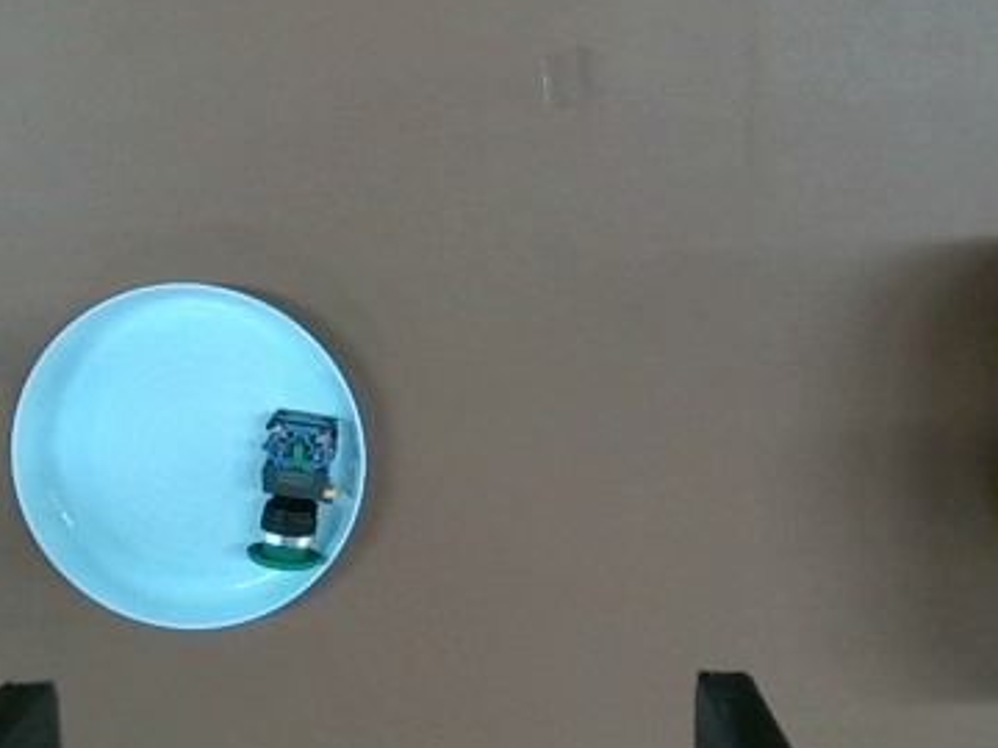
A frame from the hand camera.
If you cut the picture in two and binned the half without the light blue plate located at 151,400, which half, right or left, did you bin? Right.
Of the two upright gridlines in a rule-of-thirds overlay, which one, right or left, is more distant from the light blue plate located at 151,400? Right.
